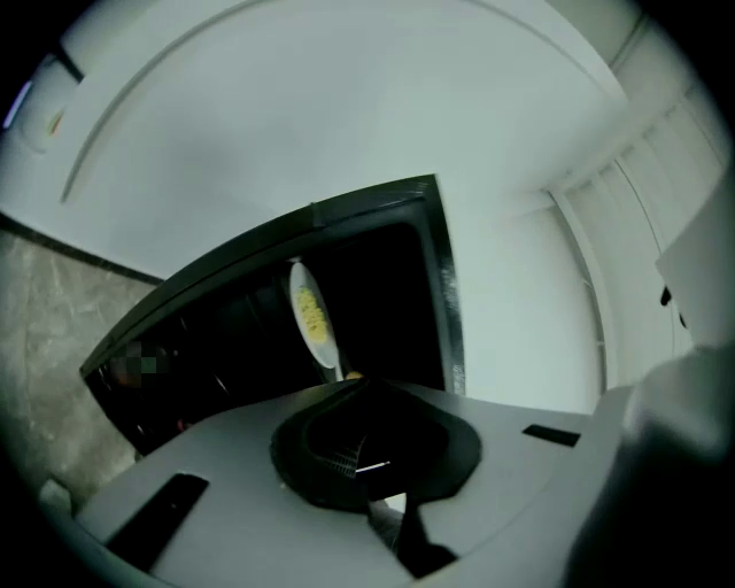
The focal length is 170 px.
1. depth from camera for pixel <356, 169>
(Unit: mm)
Approximately 530 millimetres.
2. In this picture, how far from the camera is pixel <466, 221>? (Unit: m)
I'd say 0.745 metres.
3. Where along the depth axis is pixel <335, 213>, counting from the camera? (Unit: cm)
Close to 12.8 centimetres.
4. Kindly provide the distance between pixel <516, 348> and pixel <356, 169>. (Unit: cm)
The distance is about 127.6 centimetres.
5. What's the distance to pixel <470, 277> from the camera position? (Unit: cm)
I'd say 83.8 centimetres.
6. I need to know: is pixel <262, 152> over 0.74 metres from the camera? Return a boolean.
false
